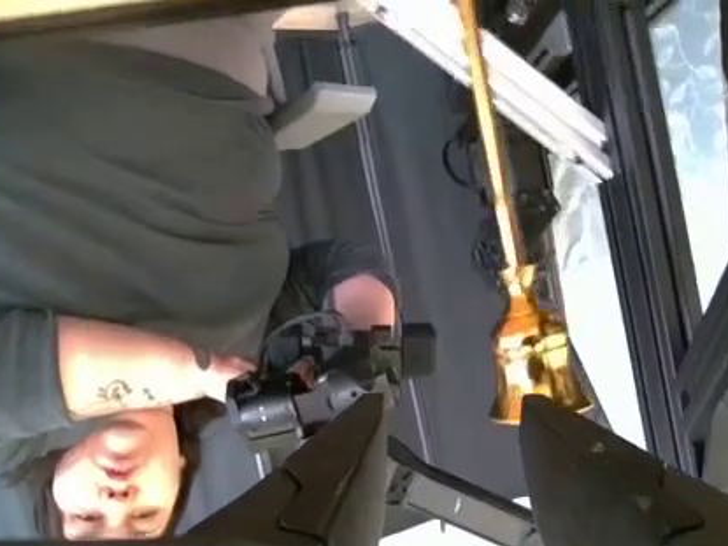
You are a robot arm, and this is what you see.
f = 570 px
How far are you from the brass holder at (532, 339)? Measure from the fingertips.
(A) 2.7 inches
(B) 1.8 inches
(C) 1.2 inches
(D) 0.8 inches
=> (A) 2.7 inches
